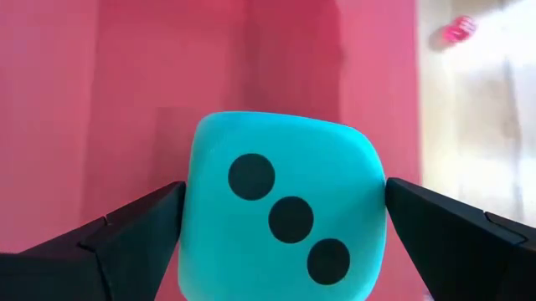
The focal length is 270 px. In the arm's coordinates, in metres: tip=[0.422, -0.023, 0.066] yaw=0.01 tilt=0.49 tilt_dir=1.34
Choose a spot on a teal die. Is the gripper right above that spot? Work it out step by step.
Teal die: pixel (285, 210)
Where the gripper would land: (293, 195)
Offset right in the picture ≈ -0.005 m
Offset up in the picture ≈ -0.004 m
Picture right, in the arm's axes = (cos(yaw), sin(yaw)) = (cos(0.01), sin(0.01)) = (1.000, 0.010)
Picture up, in the arm's axes = (-sin(yaw), cos(yaw)) = (-0.010, 1.000)
Move = offset right × picture right + offset up × picture up = -0.005 × (1.000, 0.010) + (-0.004) × (-0.010, 1.000) = (-0.005, -0.004) m
Target = tip + move = (0.422, -0.023) + (-0.005, -0.004) = (0.417, -0.027) m
Distance to move = √((-0.005)² + (-0.004)²) = 0.006 m
Lined up (within 0.02 m)? 0.006 < 0.02, so yes
